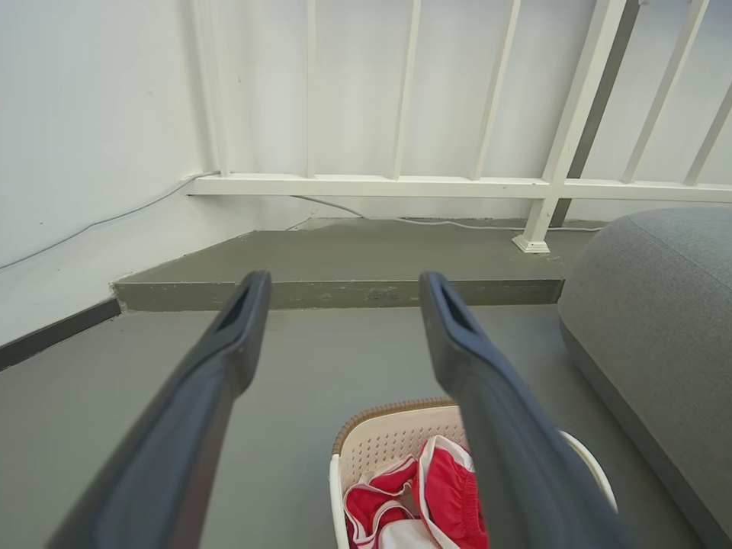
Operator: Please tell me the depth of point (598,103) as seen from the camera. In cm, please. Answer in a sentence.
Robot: It's about 103.8 centimetres away.
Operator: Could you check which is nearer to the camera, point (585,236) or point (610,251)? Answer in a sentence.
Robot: I'd say point (610,251).
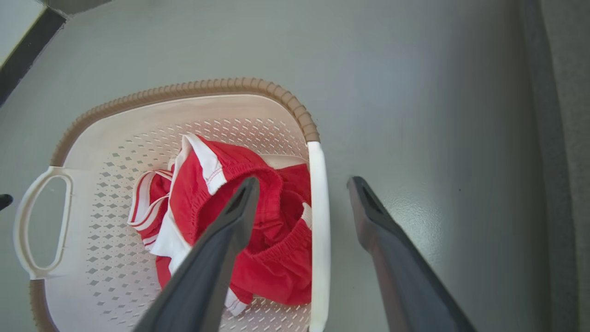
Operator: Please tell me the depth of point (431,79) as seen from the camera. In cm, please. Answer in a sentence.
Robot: It's about 29.4 centimetres away.
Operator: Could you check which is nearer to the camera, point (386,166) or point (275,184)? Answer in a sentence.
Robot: I'd say point (275,184).
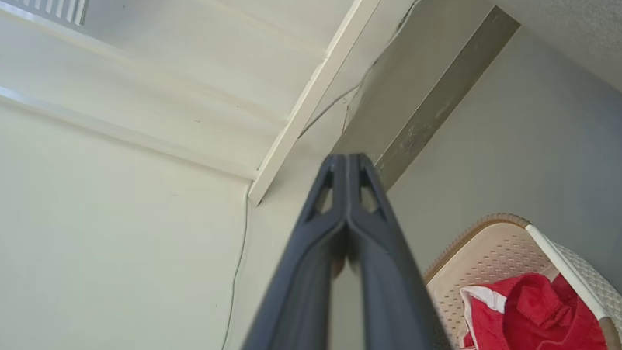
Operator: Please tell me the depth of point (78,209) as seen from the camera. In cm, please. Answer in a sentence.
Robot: It's about 93.8 centimetres away.
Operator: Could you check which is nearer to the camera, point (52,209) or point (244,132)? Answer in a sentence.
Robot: I'd say point (52,209).
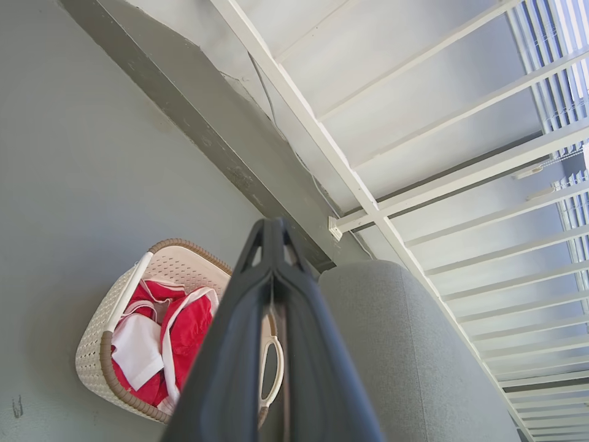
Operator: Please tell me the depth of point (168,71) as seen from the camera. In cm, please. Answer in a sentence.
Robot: It's about 67.1 centimetres away.
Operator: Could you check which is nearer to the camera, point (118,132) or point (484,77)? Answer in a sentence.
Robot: I'd say point (118,132).
